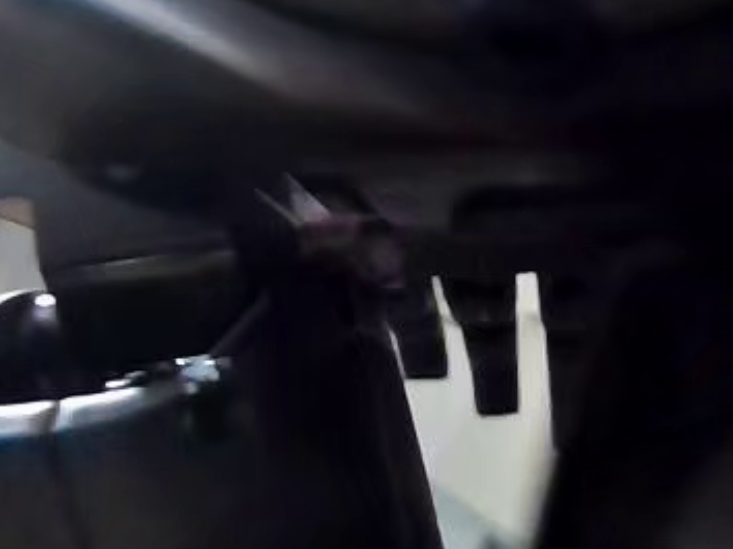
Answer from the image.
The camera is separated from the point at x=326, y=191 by 7 centimeters.
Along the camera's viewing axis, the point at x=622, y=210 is 6 centimeters out.
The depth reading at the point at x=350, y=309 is 7 centimeters.
